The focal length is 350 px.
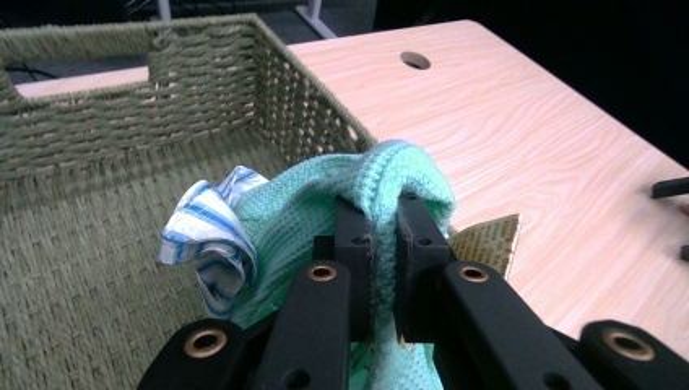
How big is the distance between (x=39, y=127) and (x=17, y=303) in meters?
0.122

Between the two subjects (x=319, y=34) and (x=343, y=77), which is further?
(x=319, y=34)

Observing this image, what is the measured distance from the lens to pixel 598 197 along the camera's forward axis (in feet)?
1.429

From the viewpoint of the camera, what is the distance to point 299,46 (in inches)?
19.23

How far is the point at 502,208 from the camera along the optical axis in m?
0.381

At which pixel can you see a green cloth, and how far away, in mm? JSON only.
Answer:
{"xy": [382, 174], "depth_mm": 99}

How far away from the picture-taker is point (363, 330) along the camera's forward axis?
80 millimetres

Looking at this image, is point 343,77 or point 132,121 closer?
point 132,121

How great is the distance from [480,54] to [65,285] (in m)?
0.637

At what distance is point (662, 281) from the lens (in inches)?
14.55

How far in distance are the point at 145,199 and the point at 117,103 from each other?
0.077 meters

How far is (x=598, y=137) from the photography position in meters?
0.526

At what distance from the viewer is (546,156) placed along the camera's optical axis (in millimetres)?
463

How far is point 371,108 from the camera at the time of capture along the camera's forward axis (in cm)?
43.7

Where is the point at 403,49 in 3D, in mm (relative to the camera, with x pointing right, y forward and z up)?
(93, 554, 230)

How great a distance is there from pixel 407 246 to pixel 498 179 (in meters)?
0.370

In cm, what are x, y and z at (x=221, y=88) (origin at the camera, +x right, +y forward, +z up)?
(-10.9, 31.3, 9.5)

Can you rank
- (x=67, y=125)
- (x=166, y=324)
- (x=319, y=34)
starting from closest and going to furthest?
(x=166, y=324) < (x=67, y=125) < (x=319, y=34)
